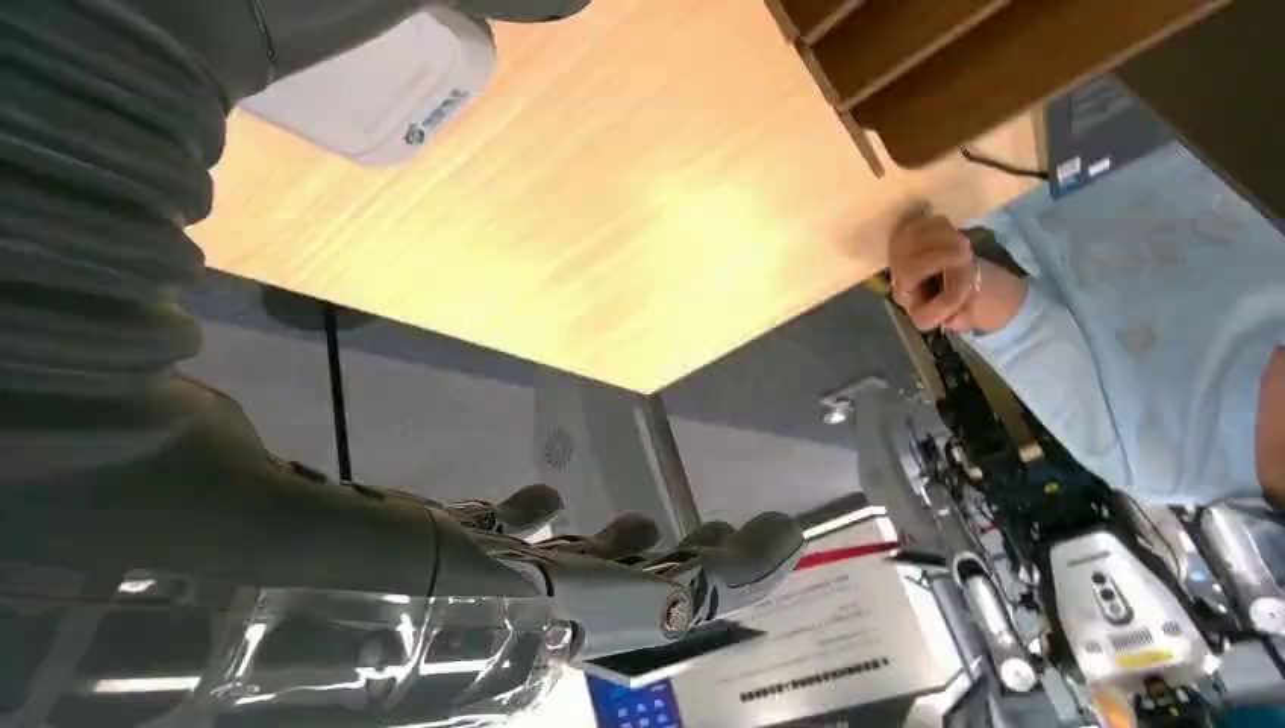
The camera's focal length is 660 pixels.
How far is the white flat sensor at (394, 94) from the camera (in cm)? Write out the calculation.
Real span ≈ 8.8 cm
Edges: (303, 139), (493, 46)
Span in the image = √((493 − 303)² + (139 − 46)²) = 212 px
Depth = focal length × real span ÷ span in the image = 660 × 8.8 ÷ 212 = 27.4 cm
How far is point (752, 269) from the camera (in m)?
0.54
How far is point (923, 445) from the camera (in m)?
2.08
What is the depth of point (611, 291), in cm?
51.0
